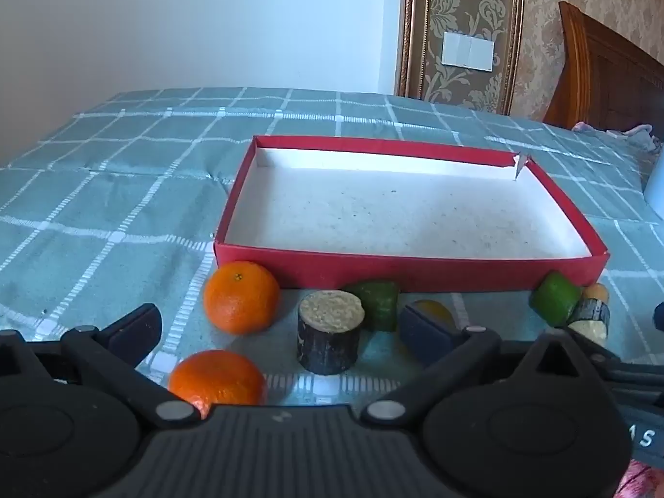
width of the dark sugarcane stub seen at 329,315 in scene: 3.1 cm
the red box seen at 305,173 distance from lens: 36.9 cm
